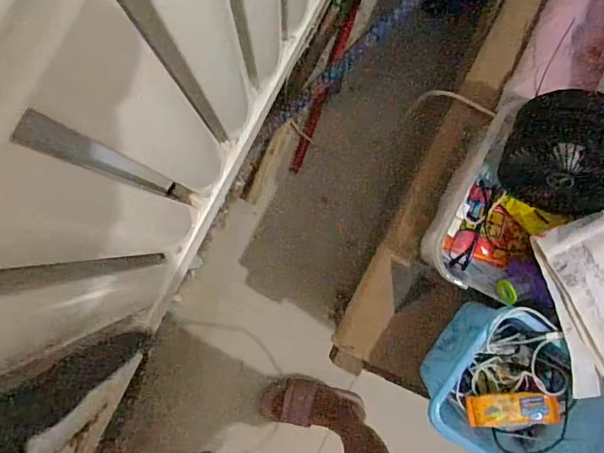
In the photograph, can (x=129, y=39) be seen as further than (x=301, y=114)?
No

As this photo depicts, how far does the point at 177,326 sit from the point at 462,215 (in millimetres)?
725

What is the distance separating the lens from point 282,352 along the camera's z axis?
1.12 metres

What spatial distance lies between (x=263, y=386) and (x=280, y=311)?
0.582 feet

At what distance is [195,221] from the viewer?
75.9cm

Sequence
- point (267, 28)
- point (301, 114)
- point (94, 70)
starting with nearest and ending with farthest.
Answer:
point (94, 70) → point (267, 28) → point (301, 114)

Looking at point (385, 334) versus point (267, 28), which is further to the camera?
point (385, 334)

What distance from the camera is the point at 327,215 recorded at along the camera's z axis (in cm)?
112.3

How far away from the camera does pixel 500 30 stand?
0.76m

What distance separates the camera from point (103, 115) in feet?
1.05

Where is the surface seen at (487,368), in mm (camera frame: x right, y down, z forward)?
(282, 216, 683)

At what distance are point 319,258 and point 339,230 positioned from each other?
82 millimetres

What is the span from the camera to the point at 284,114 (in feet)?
3.61

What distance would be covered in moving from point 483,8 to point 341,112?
38.0 cm

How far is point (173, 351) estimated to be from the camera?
111.3cm

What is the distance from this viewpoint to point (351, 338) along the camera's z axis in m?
0.75

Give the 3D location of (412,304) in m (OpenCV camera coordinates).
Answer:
(0.176, 0.124, 0.724)

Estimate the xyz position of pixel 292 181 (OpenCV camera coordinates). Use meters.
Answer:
(-0.017, -0.107, 1.130)

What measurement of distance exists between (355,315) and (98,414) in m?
0.42

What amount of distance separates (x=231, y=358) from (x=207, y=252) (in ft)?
0.84

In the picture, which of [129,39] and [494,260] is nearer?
[129,39]

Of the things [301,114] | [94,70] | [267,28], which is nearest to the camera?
[94,70]

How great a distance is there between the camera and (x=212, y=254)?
1125 millimetres
